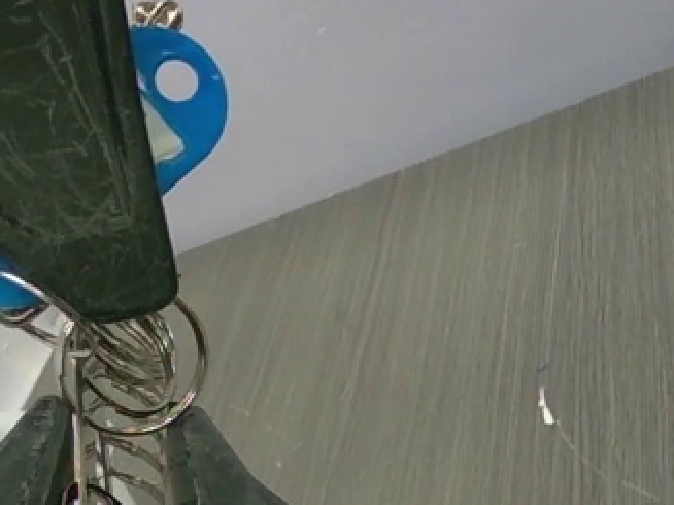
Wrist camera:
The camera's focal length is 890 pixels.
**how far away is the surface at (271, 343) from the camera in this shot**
711 millimetres

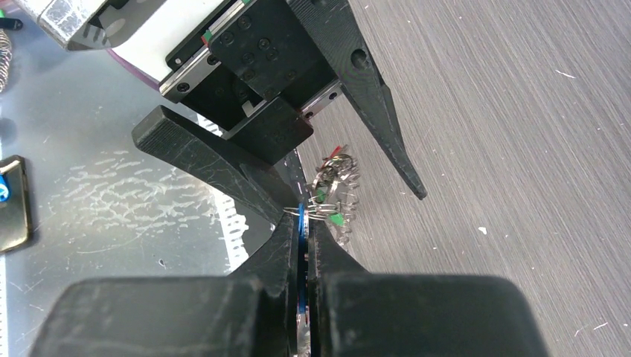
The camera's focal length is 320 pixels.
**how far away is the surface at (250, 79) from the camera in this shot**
160 millimetres

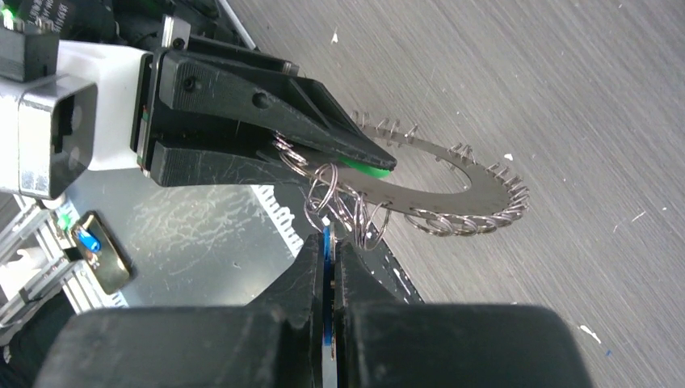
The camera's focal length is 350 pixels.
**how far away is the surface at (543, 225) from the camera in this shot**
425 millimetres

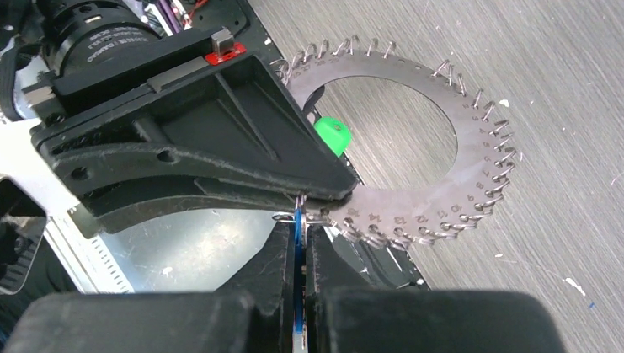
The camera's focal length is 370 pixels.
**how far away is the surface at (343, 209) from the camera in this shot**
167 millimetres

